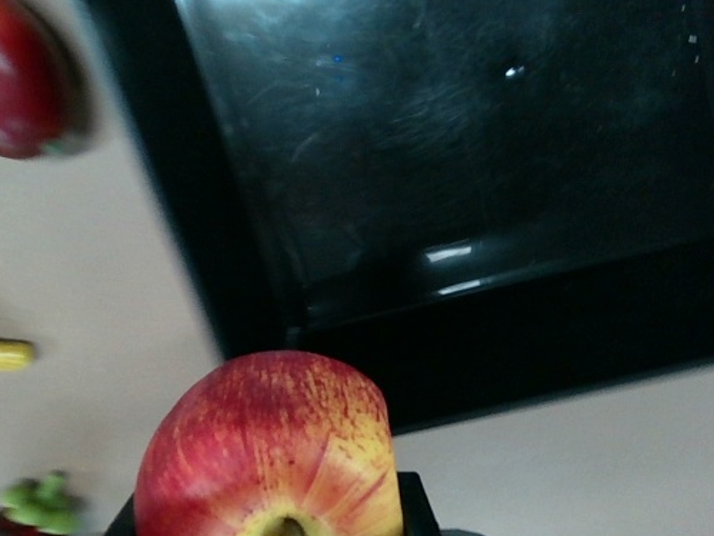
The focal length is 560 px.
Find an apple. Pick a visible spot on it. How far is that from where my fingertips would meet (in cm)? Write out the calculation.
Where the fingertips would meet: at (283, 497), depth ~ 16.4 cm
Apple: at (267, 513), depth ~ 12.5 cm
Forward = object depth - fingertip depth = 12.5 - 16.4 = -3.9 cm
Right of the fingertips ~ -0.1 cm
Down from the fingertips ~ -1.1 cm
Total distance = sqrt(forward**2 + right**2 + down**2) = sqrt((-3.9)**2 + (-0.1)**2 + (-1.1)**2) = 4.1 cm
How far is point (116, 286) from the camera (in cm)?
32.7
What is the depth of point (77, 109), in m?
0.285
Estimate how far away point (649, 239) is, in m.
0.303
